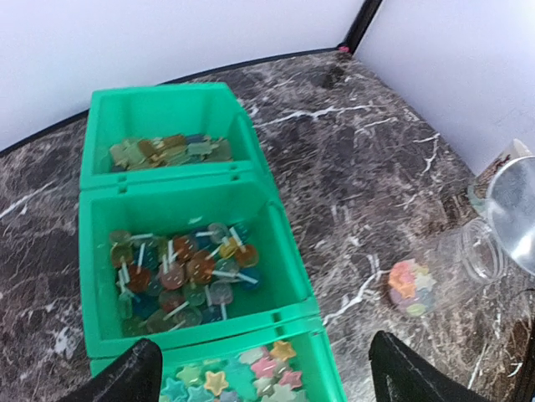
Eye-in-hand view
[request] How far is the jar at column 448, row 267 from where the fingertips are?
[reply] 20.6 centimeters.
